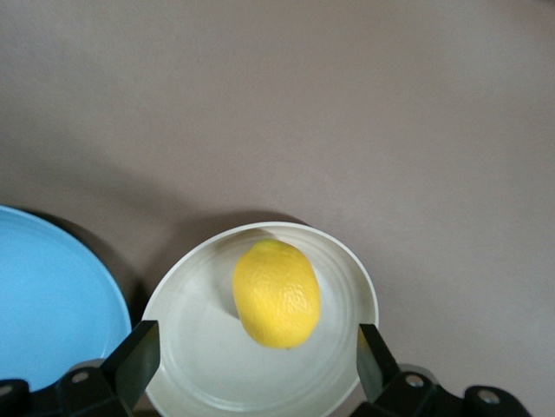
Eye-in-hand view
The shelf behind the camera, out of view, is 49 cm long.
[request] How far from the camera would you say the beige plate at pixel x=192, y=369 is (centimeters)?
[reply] Close to 28cm.
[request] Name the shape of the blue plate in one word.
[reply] Round
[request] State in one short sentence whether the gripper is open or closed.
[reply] The gripper is open.
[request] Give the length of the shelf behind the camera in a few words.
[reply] 49 cm
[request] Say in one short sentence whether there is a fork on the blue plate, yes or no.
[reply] No, there is no fork on the blue plate.
